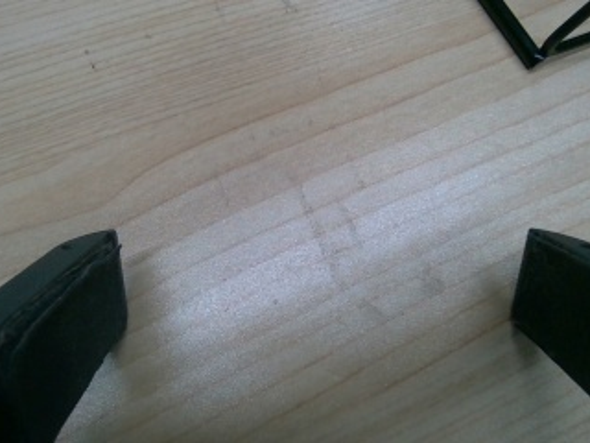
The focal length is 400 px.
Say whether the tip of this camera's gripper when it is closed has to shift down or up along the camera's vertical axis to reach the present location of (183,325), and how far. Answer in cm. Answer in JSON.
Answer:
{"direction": "down", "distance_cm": 1.9}

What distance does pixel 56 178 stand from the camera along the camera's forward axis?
0.111 m

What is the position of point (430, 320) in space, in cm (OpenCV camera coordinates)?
(3.4, 2.5, 10.2)

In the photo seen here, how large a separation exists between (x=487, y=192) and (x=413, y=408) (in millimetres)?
60

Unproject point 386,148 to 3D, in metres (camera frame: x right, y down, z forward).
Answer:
(0.026, -0.021, 0.116)

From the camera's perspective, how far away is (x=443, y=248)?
0.108 meters

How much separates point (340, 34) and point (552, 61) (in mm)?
66

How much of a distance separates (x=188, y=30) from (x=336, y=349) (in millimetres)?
106

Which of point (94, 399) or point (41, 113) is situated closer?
point (94, 399)

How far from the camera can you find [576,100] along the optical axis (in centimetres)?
12.2

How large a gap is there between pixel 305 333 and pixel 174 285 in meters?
0.036

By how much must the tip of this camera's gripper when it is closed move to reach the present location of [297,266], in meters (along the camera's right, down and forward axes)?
(-0.004, 0.004, -0.008)

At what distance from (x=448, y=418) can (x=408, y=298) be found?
0.095 ft

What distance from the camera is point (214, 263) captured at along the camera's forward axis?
0.105 meters

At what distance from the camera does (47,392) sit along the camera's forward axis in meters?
0.061

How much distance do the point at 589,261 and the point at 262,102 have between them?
0.290ft

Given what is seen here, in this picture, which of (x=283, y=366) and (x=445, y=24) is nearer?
(x=283, y=366)

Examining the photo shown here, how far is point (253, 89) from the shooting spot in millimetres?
121

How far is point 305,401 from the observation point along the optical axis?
9.6cm

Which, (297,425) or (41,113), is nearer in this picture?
(297,425)

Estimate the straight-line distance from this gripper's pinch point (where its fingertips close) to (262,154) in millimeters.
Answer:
30

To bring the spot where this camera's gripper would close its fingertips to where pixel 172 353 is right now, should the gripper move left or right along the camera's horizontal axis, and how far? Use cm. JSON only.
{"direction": "left", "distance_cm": 3.5}

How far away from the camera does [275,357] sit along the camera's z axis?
0.099 m

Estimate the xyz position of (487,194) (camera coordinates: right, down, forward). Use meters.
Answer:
(0.053, -0.007, 0.113)

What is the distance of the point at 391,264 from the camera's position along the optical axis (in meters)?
0.106
